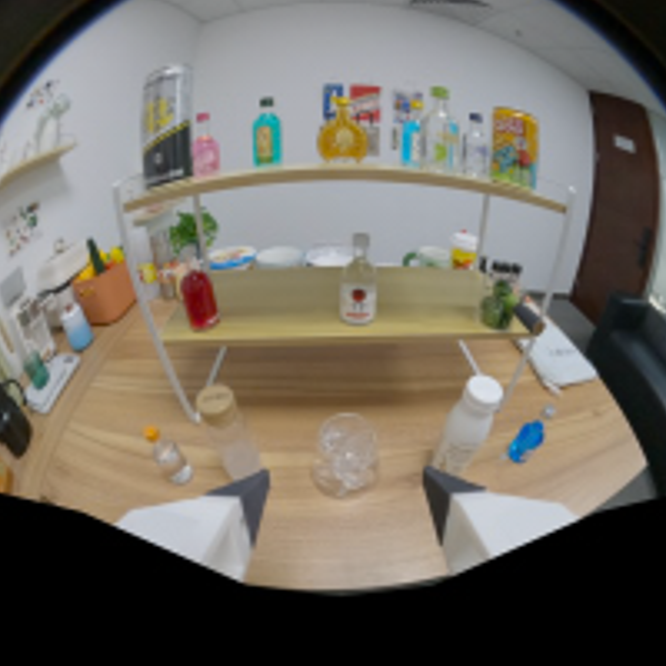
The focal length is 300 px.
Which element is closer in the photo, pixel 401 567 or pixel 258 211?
pixel 401 567

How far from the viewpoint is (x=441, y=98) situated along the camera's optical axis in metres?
0.193

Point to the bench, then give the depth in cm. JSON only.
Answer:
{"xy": [118, 444], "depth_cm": 34.4}

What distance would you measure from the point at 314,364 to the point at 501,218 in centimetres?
223.5

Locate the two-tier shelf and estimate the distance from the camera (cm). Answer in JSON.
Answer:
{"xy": [351, 174], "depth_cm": 21.4}

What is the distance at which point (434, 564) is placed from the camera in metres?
0.227

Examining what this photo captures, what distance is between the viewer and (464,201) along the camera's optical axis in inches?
74.53

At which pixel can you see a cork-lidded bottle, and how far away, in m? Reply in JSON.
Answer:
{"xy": [228, 434], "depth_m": 0.259}

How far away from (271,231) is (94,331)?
161.5 cm

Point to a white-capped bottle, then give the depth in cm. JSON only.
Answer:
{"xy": [467, 424], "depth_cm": 24.6}

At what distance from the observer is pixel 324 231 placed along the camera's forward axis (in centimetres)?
204.8

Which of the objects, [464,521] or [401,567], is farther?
[401,567]

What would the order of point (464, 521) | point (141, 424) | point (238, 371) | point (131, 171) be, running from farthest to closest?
1. point (131, 171)
2. point (238, 371)
3. point (141, 424)
4. point (464, 521)

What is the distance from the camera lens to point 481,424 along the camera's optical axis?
9.52 inches

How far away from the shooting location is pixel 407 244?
6.928 ft

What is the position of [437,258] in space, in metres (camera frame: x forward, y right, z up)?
(0.712, 0.274, 0.197)

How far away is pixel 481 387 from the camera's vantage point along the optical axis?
0.239 metres

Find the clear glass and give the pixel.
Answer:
(344, 454)

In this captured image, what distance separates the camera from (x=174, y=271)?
27.36 inches

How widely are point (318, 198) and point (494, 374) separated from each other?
5.916 feet

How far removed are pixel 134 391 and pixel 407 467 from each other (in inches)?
19.11

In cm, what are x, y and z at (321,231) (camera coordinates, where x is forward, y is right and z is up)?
(204.8, -8.8, 74.6)
